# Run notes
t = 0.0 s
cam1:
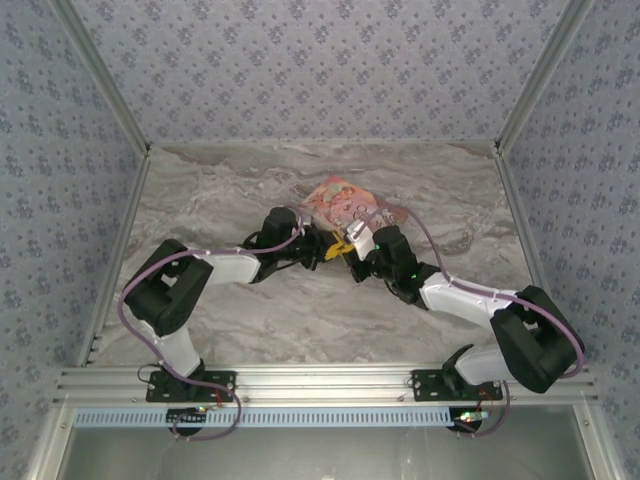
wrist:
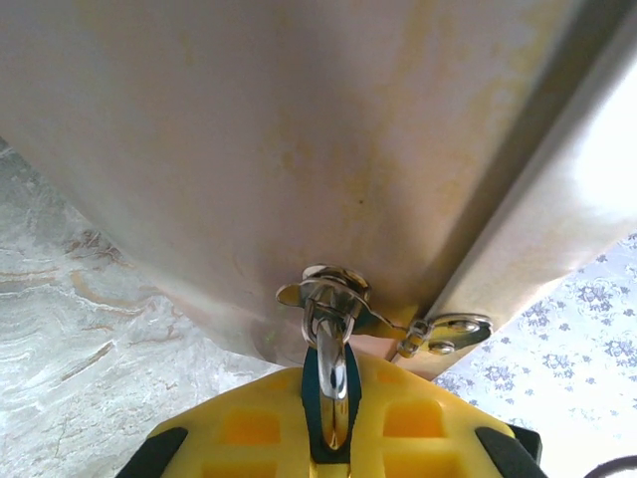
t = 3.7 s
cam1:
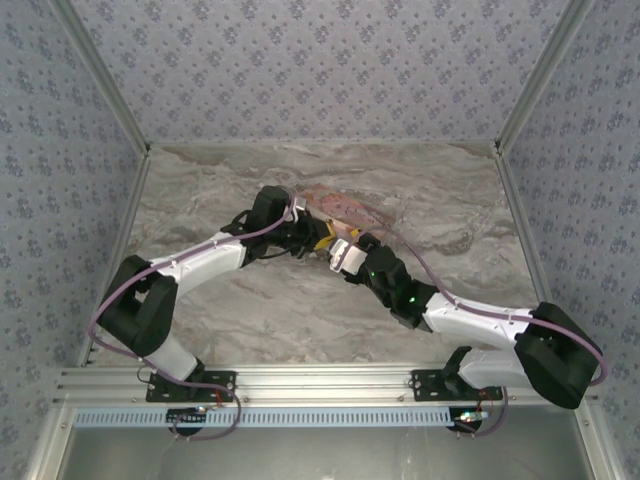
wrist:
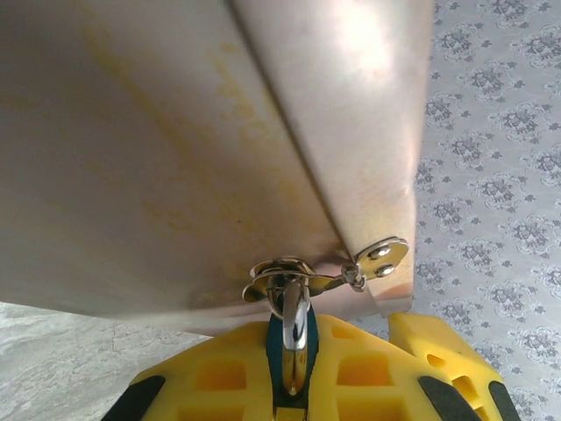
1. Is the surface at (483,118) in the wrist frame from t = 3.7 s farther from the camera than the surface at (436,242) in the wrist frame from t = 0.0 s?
yes
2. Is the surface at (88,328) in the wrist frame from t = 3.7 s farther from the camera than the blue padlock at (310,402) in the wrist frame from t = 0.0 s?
yes
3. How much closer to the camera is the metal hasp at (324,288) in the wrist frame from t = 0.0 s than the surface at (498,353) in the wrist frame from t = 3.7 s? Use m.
0.484 m
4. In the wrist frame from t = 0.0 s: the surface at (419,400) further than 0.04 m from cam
yes
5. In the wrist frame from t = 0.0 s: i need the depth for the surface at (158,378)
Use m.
roughly 0.227 m
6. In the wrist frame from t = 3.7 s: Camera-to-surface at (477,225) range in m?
roughly 0.571 m
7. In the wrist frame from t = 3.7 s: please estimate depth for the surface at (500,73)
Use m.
roughly 0.546 m
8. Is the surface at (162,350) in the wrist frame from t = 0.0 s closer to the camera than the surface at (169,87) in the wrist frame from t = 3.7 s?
no
